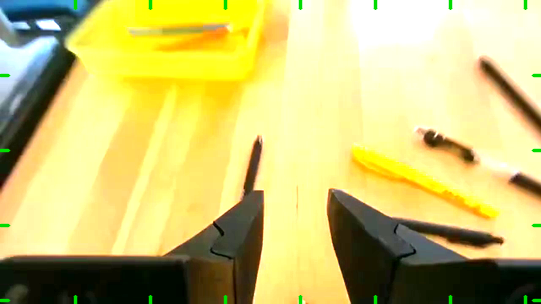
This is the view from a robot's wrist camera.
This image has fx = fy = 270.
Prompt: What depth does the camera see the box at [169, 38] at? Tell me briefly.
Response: Close to 0.374 m.

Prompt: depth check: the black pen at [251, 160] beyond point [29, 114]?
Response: no

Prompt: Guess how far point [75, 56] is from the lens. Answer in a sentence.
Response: The camera is 0.376 m from point [75, 56].

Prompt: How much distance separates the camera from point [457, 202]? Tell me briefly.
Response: Close to 0.241 m.

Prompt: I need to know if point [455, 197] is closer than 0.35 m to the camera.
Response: yes

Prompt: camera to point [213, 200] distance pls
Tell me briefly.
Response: 0.264 m.

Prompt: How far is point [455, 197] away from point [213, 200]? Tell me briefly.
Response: About 0.221 m apart.

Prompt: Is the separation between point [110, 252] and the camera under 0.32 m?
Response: yes

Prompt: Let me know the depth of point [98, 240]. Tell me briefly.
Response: Roughly 0.256 m.

